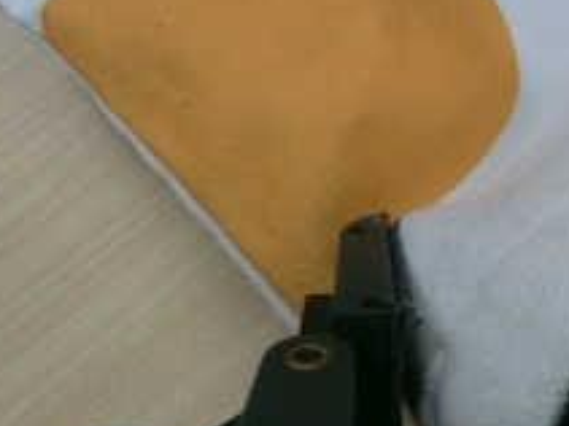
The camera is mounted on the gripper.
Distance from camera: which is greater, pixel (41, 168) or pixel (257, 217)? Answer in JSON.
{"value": "pixel (41, 168)"}
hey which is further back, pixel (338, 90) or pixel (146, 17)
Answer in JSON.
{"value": "pixel (146, 17)"}
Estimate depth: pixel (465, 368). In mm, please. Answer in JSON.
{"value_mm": 76}
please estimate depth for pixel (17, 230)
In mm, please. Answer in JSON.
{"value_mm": 219}
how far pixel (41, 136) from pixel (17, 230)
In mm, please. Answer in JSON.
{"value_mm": 42}
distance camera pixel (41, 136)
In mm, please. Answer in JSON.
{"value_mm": 240}
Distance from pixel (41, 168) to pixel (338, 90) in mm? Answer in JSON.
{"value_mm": 126}
